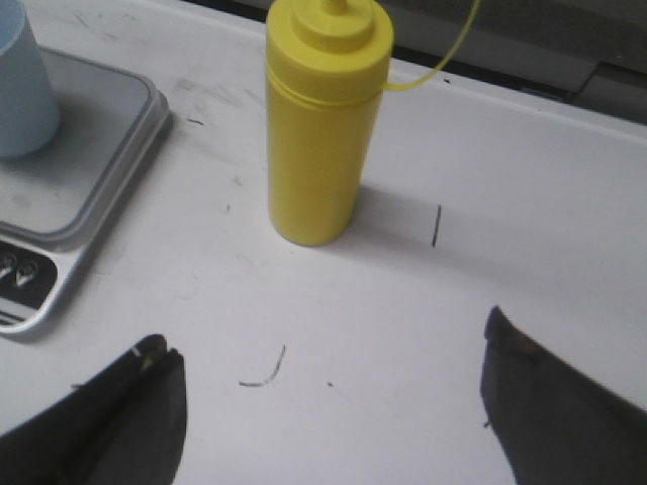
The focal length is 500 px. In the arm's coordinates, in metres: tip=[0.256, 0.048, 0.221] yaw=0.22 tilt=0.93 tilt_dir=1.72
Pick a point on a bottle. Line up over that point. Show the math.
Bottle: pixel (329, 45)
Spot straight below the gripper: (303, 476)
Gap right in the picture ≈ 0.004 m
Gap up in the picture ≈ 0.153 m
Picture right, in the arm's axes = (cos(yaw), sin(yaw)) = (cos(0.22), sin(0.22)) = (0.976, 0.218)
Picture up, in the arm's axes = (-sin(yaw), cos(yaw)) = (-0.218, 0.976)
Move = gap right × picture right + gap up × picture up = 0.004 × (0.976, 0.218) + 0.153 × (-0.218, 0.976) = (-0.029, 0.150) m
Target = tip + move = (0.256, 0.048) + (-0.029, 0.150) = (0.227, 0.198) m
Length of the move = √((-0.029)² + 0.150²) = 0.153 m
Lined up before the move (within 0.02 m)? 0.153 ≥ 0.02, so no
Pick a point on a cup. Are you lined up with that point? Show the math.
Cup: pixel (30, 115)
Spot straight below the gripper: (303, 476)
Gap right in the picture ≈ -0.168 m
Gap up in the picture ≈ 0.188 m
Picture right, in the arm's axes = (cos(yaw), sin(yaw)) = (cos(0.22), sin(0.22)) = (0.976, 0.218)
Picture up, in the arm's axes = (-sin(yaw), cos(yaw)) = (-0.218, 0.976)
Move = gap right × picture right + gap up × picture up = -0.168 × (0.976, 0.218) + 0.188 × (-0.218, 0.976) = (-0.205, 0.147) m
Target = tip + move = (0.256, 0.048) + (-0.205, 0.147) = (0.051, 0.195) m
Length of the move = √((-0.205)² + 0.147²) = 0.252 m
Lined up (within 0.02 m)? 0.252 ≥ 0.02, so no
